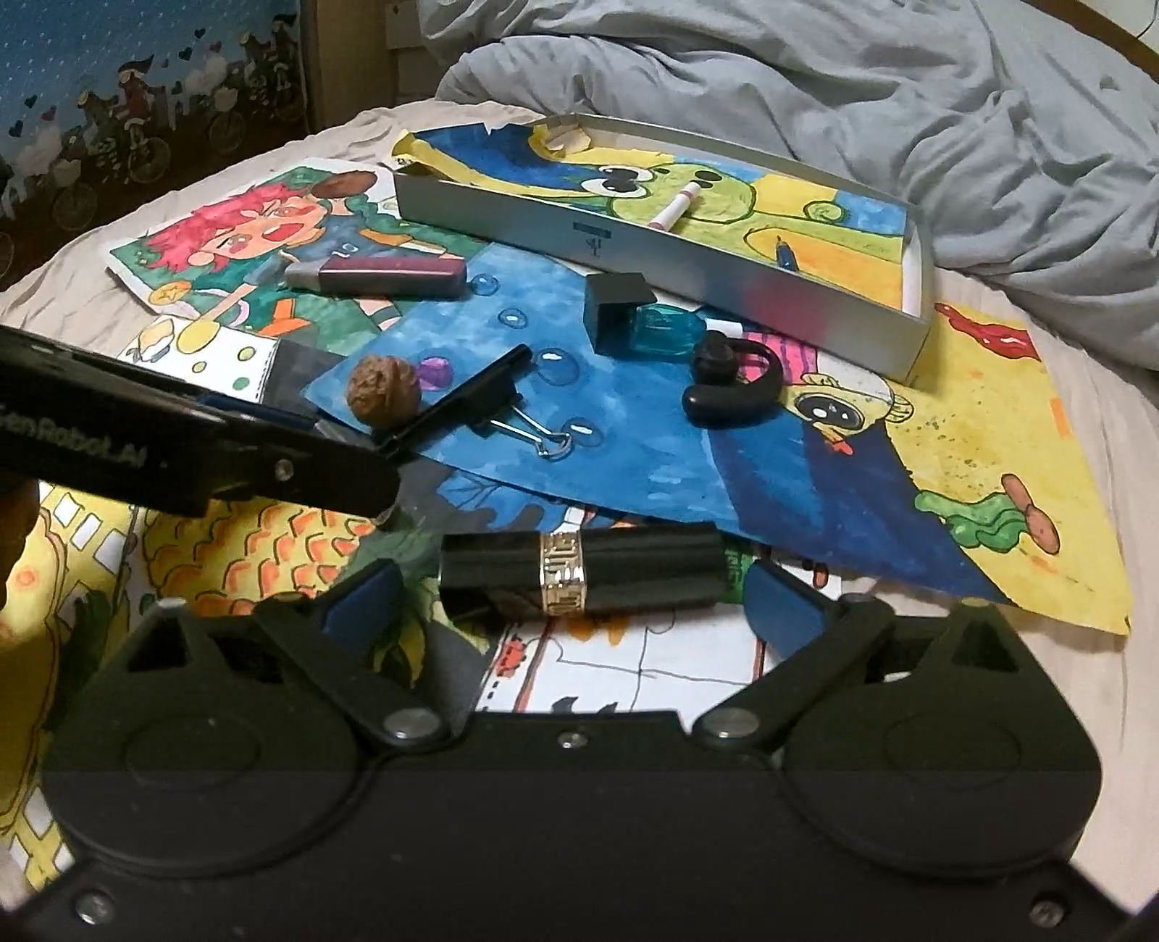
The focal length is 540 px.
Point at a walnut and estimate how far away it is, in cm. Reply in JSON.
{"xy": [384, 397], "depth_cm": 19.8}
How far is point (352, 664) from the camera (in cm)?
6.6
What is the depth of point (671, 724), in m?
0.06
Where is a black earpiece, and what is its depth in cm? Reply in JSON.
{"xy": [718, 400], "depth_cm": 21.2}
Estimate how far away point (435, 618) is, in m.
0.15
